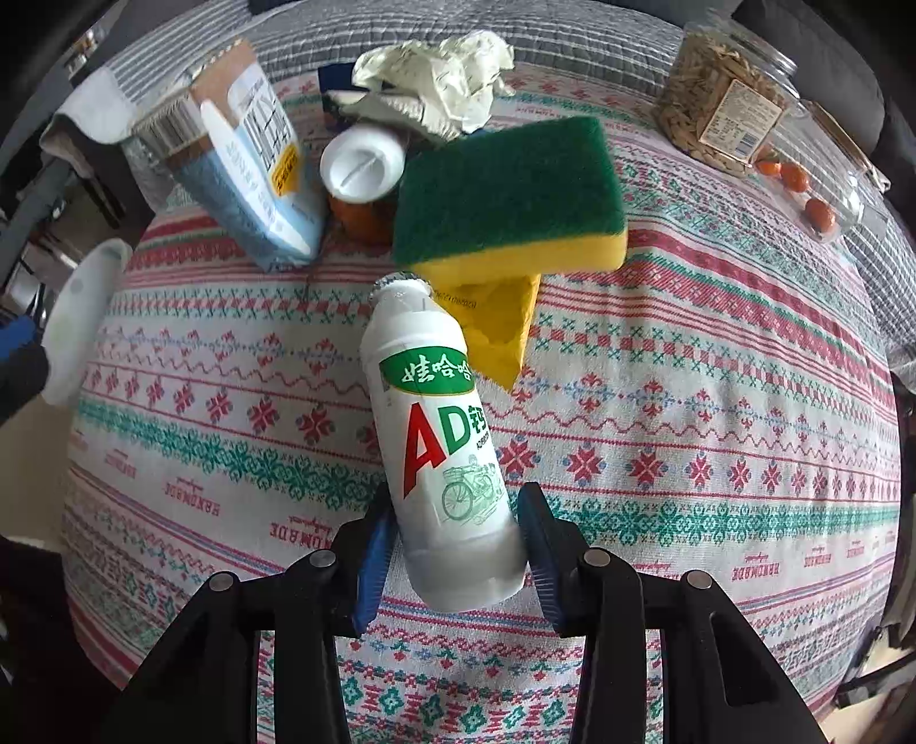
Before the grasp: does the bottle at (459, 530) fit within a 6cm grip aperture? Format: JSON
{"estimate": true}
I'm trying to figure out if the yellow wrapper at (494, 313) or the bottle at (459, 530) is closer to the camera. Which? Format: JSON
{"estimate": "bottle"}
